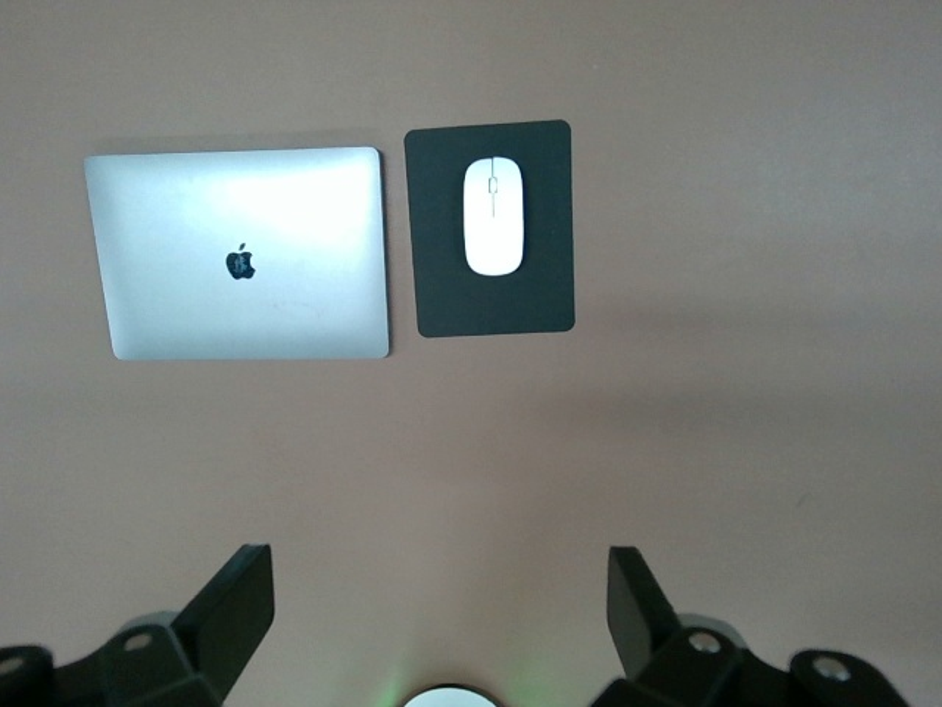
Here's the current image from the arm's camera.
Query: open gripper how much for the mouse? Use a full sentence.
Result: The physical width of the mouse comes out to 5.8 cm.
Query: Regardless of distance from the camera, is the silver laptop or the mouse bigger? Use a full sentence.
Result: Size-wise, of the silver laptop and the mouse, the bigger one is the silver laptop.
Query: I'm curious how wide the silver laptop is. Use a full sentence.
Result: To fit around the silver laptop, the fingers should spread 21.2 cm.
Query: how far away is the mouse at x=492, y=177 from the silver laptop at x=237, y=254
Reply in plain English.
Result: Straight-line distance, the silver laptop at x=237, y=254 to the mouse at x=492, y=177: 27.3 cm.
